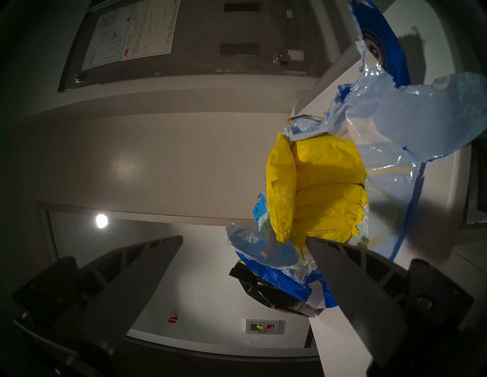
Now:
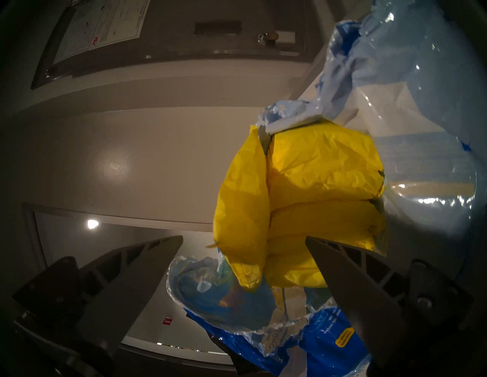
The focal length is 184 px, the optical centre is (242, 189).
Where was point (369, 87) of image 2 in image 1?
[353, 119]
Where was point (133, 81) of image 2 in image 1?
[162, 90]
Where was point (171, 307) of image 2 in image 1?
[176, 304]
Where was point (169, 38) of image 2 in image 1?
[198, 55]
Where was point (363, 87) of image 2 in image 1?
[350, 119]
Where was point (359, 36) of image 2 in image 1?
[350, 91]
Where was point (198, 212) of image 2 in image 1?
[212, 208]
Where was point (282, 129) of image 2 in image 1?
[302, 139]
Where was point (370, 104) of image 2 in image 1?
[354, 128]
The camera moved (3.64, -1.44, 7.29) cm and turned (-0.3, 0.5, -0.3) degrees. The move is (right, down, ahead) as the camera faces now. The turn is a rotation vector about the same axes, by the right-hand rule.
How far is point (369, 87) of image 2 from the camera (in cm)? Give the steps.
In image 1: (353, 119)
Lens distortion: too large to triangulate
Depth by eye ≈ 6.8 cm
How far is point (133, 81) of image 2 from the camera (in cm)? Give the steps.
In image 1: (162, 90)
Lens distortion: too large to triangulate
Depth by eye ≈ 38.6 cm
